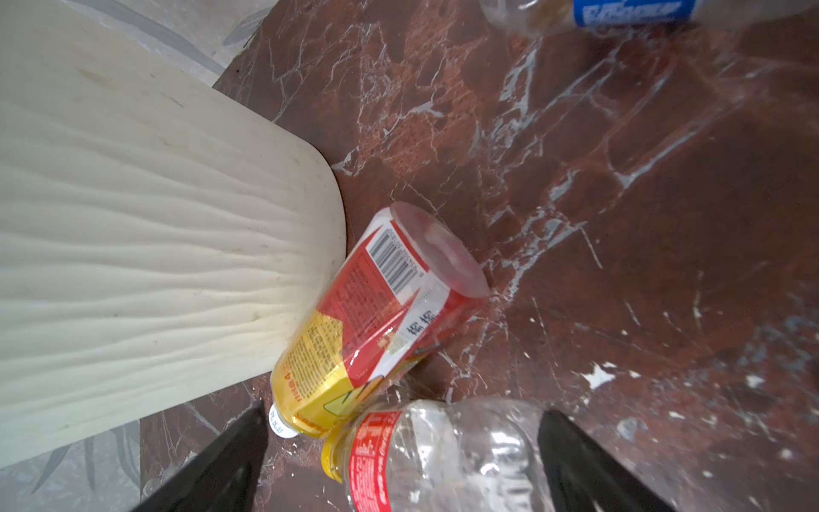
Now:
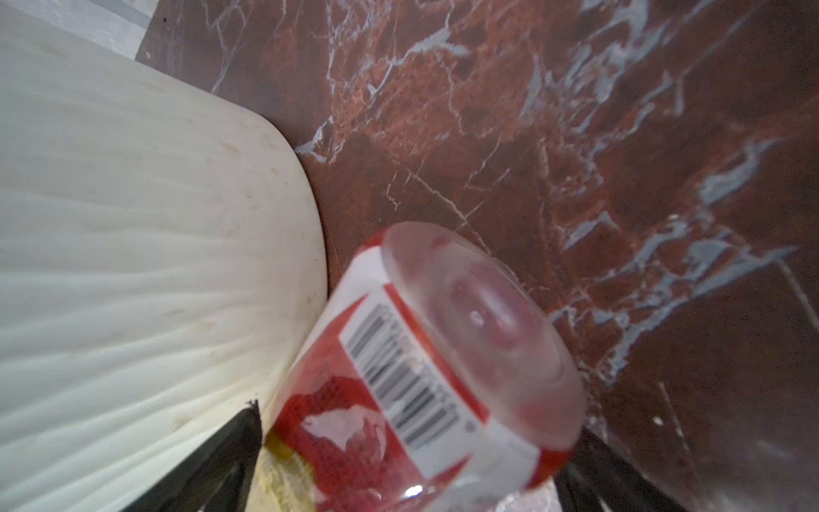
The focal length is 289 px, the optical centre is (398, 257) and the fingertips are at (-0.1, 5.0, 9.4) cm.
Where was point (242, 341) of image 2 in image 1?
[294, 277]
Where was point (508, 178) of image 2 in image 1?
[461, 187]
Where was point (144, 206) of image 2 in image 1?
[255, 184]
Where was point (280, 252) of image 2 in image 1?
[319, 226]
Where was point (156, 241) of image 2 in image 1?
[259, 204]
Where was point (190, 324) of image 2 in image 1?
[270, 255]
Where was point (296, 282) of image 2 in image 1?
[327, 249]
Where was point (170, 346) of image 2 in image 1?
[259, 264]
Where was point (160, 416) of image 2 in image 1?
[248, 306]
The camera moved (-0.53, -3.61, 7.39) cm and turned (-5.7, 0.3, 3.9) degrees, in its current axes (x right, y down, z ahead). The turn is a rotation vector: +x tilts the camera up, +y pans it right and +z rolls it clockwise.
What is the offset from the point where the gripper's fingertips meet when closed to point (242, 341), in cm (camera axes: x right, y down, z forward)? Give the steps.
In image 1: (294, 277)
Lens distortion: small
With the camera's turn undone = (294, 277) rotated by (5.7, -0.3, -3.9) degrees = (293, 255)
Disparity in y = 255 - 341 = -86 px
Pixels from centre = 255 - 257 = -2 px
Depth = (focal length * move down - pixels from centre * move ahead) / disparity = (289 * (-3.61) - (-2) * 7.39) / (-86) = (-1043.29 - (-14.78)) / (-86) = -1028.51 / (-86) = 12.0 cm
Right of the camera: about -6.5 cm
Down from the camera: about 3.3 cm
Offset = (right, down, depth) - fingertips = (-6.5, 3.3, 12.0) - (-0.1, 5.0, 9.4) = (-6.4, -1.7, 2.6) cm
Between the fingers? no
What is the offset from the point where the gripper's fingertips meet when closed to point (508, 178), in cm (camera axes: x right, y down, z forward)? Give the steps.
In image 1: (461, 187)
Lens distortion: small
With the camera's turn undone = (461, 187) rotated by (5.7, -0.3, -3.9) degrees = (455, 152)
Disparity in x = 455 - 508 = -53 px
Pixels from centre = 455 - 398 = 57 px
Depth = (focal length * move right - pixels from centre * move ahead) / disparity = (289 * (-0.53) - 57 * 7.39) / (-53) = (-153.17 - 421.23) / (-53) = -574.4 / (-53) = 10.8 cm
Right of the camera: about 4.1 cm
Down from the camera: about -2.8 cm
Offset = (right, down, depth) - fingertips = (4.1, -2.8, 10.8) - (-0.1, 5.0, 9.4) = (4.2, -7.8, 1.4) cm
Between the fingers? no
